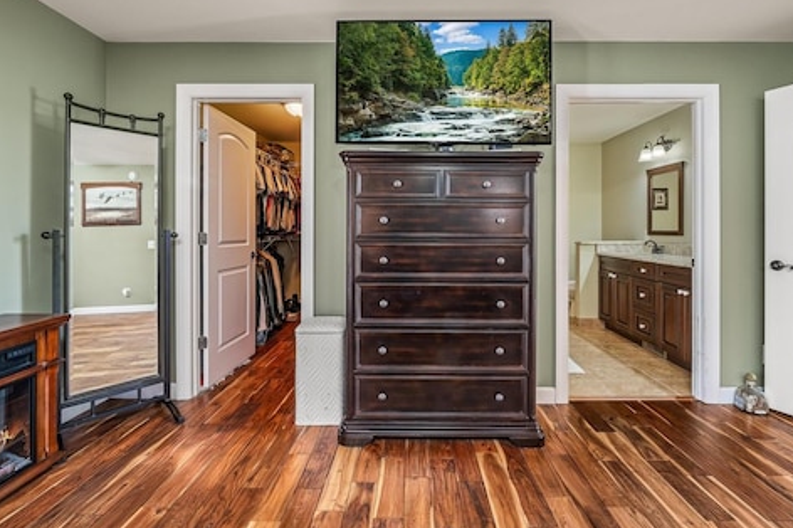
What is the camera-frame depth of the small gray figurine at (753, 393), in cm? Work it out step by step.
Edges: (751, 372), (751, 414)
Physical size parallel to the image plane ≈ 26.2 cm
Apparent size = 414 − 372 = 42 px
Focal length ≈ 450 px
Distance = focal length × physical size ÷ apparent size = 450 × 26.2 ÷ 42 = 280.7 cm
